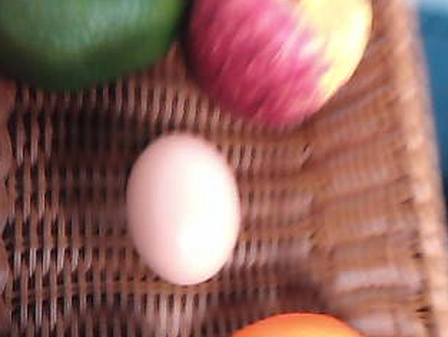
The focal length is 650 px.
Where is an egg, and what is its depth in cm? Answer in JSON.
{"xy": [182, 187], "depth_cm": 24.1}
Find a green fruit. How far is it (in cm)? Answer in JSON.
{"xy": [80, 13], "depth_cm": 22.5}
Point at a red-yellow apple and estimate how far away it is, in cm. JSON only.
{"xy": [281, 17], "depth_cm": 23.6}
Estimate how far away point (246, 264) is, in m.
0.283
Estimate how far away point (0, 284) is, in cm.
23.8
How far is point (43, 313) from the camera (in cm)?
24.8
